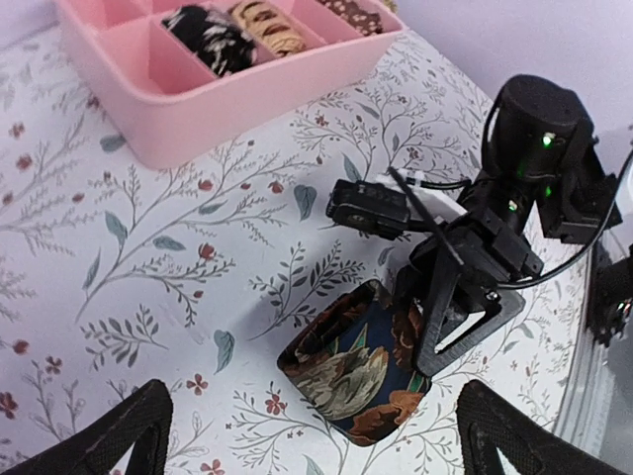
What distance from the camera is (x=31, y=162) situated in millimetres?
194

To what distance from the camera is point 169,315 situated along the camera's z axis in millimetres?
194

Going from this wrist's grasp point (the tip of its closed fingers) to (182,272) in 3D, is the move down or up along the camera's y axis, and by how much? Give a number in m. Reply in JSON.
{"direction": "up", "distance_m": 0.026}

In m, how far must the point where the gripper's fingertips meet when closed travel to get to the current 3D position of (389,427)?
0.093

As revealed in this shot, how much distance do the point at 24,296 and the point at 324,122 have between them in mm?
293

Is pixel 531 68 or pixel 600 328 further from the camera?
pixel 531 68

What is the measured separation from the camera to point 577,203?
0.715 feet

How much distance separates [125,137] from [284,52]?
145mm

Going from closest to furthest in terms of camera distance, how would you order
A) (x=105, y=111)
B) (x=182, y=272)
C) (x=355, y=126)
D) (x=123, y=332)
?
(x=123, y=332), (x=182, y=272), (x=105, y=111), (x=355, y=126)

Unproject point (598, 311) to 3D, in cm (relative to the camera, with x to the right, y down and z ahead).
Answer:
(41.5, 11.4, 36.1)

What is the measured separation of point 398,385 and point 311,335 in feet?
0.192

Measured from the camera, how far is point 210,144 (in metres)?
0.244

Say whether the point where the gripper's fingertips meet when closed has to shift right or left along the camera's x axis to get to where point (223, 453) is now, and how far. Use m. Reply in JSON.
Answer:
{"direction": "left", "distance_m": 0.055}

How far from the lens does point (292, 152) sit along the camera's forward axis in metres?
0.285

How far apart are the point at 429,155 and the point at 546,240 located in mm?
212

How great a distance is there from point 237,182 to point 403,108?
236 mm

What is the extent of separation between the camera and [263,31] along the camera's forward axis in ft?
0.812

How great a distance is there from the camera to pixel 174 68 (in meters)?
0.223

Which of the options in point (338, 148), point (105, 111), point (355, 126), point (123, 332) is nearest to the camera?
point (123, 332)

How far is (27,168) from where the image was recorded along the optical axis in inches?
7.52

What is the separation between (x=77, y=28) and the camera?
170 mm

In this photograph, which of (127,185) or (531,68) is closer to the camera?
(127,185)

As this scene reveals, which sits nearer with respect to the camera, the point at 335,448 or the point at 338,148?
the point at 335,448

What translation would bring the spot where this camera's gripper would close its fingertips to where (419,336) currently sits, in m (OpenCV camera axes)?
(0.061, 0.008, 0.088)

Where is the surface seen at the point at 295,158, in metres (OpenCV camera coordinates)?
(-0.016, -0.063, 0.283)

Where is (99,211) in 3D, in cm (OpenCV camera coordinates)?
(-14.9, -1.5, 20.3)

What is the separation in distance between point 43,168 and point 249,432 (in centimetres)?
24.0
